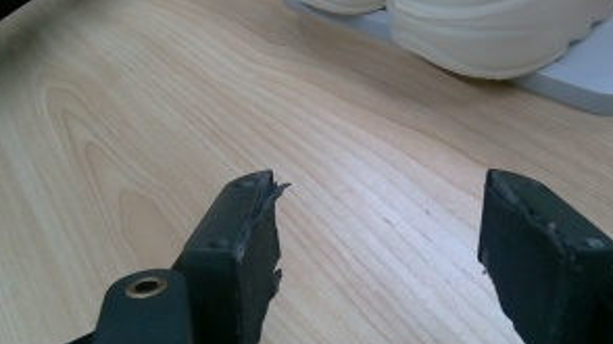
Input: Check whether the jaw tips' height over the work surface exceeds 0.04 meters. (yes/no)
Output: Yes.
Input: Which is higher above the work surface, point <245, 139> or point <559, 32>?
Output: Point <559, 32>.
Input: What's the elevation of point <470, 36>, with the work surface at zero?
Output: 0.042 meters.
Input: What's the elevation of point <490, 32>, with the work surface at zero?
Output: 0.042 meters.
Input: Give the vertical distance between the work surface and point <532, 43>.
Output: 0.031 meters.
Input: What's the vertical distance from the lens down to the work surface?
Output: 0.167 meters.
